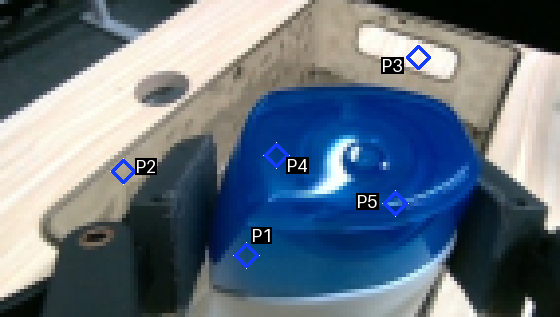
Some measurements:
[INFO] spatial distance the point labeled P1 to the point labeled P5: 3 centimeters
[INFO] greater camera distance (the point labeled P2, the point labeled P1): the point labeled P2
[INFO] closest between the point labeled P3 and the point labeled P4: the point labeled P4
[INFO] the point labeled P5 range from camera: 7 centimeters
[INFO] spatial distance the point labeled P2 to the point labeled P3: 30 centimeters
